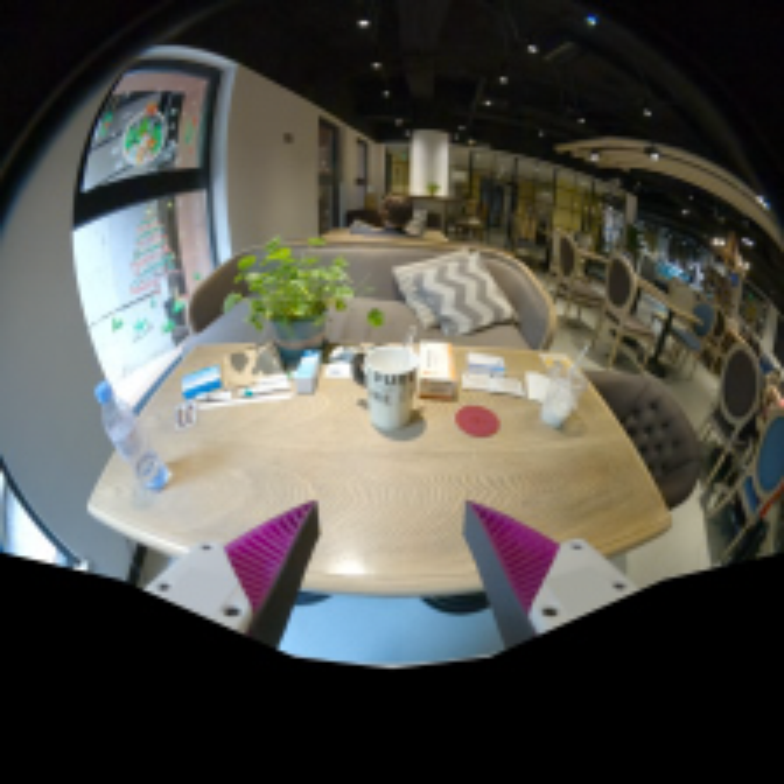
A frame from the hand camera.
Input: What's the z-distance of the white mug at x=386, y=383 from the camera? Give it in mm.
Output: 495 mm.
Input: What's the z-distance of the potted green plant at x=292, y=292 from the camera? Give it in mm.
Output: 622 mm.
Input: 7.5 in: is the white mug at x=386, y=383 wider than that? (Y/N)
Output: N.
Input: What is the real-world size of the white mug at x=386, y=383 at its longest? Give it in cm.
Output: 14.6 cm.
